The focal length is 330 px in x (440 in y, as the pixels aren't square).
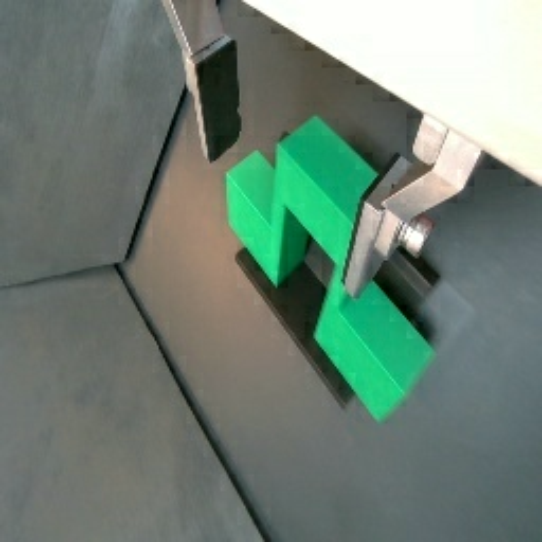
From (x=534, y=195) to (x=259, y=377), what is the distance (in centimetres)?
22.6

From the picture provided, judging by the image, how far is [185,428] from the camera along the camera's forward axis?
13.38 inches

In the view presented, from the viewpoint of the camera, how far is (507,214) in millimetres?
198

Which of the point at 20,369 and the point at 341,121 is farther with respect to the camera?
the point at 20,369

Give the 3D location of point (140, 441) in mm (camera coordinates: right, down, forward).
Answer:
(-127, 131, 335)

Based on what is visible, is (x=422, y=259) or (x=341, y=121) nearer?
(x=422, y=259)

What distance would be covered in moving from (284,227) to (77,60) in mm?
258

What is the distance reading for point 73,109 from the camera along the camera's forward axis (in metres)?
0.33

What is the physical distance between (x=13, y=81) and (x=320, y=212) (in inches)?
13.19

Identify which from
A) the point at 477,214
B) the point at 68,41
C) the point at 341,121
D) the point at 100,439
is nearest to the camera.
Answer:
the point at 477,214

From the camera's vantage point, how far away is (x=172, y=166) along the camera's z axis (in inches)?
14.00

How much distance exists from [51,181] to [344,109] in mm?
315

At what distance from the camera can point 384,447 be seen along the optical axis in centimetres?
24.5

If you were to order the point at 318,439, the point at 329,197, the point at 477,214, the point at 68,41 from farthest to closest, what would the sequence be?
the point at 68,41 > the point at 318,439 > the point at 477,214 > the point at 329,197

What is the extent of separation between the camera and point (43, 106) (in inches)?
13.04

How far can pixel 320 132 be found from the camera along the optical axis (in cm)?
18.1

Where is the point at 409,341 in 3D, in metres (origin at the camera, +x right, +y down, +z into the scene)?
(0.085, 0.031, 0.192)

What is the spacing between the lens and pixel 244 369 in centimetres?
31.5

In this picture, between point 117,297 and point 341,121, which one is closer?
point 341,121

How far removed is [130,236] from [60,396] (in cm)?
15.1

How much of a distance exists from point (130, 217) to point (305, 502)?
29.1 cm

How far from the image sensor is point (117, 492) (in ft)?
1.04

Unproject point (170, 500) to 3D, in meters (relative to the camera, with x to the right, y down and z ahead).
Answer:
(-0.091, 0.165, 0.314)
